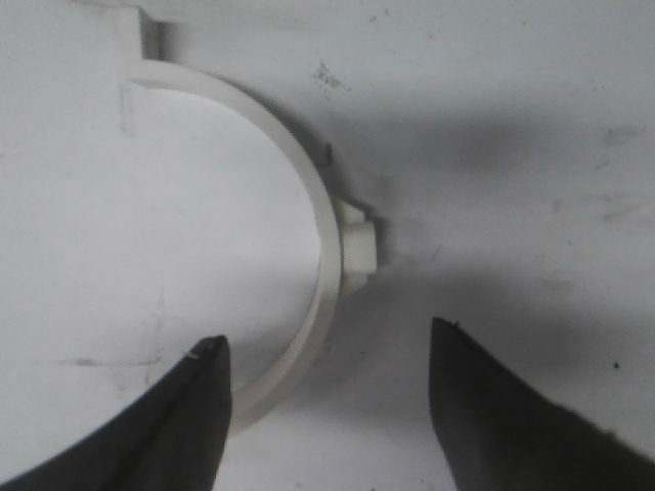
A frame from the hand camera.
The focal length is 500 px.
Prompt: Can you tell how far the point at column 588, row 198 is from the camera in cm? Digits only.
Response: 18.6

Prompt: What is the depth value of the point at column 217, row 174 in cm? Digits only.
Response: 17.5

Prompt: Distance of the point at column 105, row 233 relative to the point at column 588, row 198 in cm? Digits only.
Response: 17.3

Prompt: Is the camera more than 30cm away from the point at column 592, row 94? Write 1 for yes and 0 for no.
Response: 0

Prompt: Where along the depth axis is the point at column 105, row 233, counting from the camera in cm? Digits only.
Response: 17.5

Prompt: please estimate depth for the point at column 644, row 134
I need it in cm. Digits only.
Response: 18.5

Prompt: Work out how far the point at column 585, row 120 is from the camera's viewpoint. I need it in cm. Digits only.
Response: 18.2

